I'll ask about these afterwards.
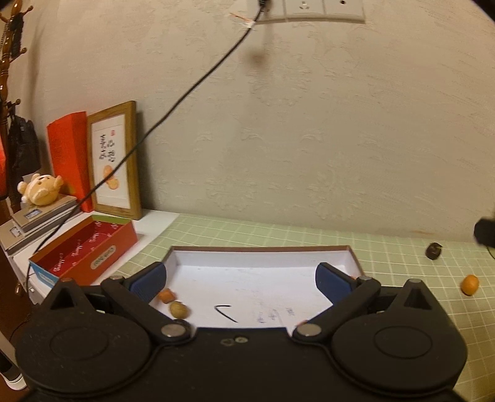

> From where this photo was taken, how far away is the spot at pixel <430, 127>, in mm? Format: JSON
{"value_mm": 358}
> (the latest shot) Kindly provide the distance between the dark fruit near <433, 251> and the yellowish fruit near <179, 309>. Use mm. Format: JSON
{"value_mm": 505}
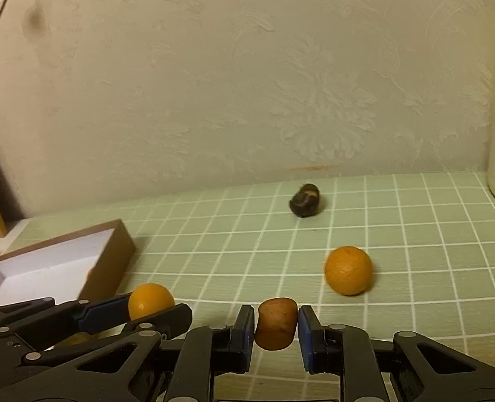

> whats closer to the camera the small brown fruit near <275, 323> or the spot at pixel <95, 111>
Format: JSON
{"value": "small brown fruit near <275, 323>"}
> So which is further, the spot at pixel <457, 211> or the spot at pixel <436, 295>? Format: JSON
{"value": "spot at pixel <457, 211>"}
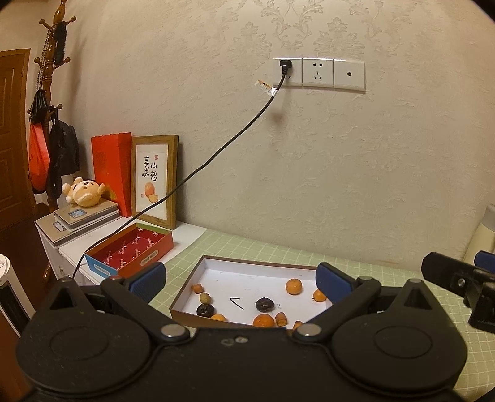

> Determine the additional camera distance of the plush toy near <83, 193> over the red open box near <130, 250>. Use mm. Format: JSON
{"value_mm": 121}
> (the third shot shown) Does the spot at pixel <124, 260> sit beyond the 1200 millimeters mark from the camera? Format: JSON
{"value": false}
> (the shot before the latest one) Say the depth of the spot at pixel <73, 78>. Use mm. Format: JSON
{"value_mm": 467}
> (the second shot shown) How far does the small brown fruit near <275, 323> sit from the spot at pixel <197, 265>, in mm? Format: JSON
{"value_mm": 223}
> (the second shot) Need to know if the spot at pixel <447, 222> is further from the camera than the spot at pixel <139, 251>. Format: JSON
{"value": false}
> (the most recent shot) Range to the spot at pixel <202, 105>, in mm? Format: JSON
{"value_mm": 702}
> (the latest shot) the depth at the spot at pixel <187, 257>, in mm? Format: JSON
{"value_mm": 666}
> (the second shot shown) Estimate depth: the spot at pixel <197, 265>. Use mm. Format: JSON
{"value_mm": 335}
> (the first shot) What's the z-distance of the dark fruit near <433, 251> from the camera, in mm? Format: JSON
{"value_mm": 360}
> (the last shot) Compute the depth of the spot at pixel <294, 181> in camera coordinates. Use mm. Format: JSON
{"value_mm": 669}
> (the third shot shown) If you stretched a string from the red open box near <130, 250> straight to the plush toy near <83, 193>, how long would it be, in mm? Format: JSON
{"value_mm": 385}
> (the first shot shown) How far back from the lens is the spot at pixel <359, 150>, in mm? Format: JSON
{"value_mm": 445}
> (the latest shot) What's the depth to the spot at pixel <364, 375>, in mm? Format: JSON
{"value_mm": 38}
